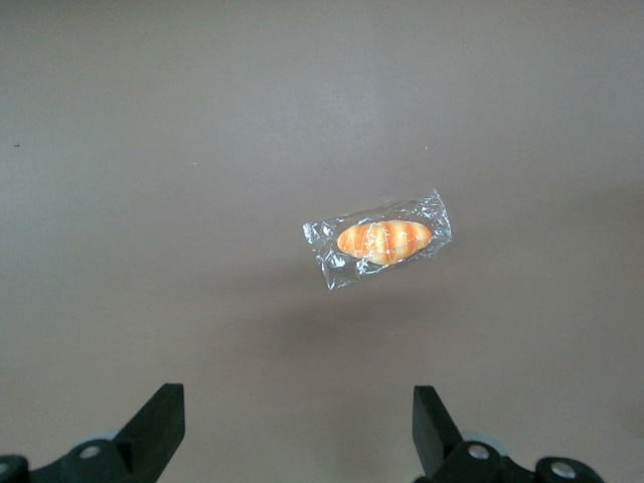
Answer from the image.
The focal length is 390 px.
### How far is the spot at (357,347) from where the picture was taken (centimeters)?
That's 60.3 centimeters.

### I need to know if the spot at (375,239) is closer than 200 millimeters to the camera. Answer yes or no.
no

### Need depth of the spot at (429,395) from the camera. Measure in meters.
The depth is 0.134 meters.

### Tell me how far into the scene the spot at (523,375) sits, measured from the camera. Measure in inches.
Close to 23.7 inches.

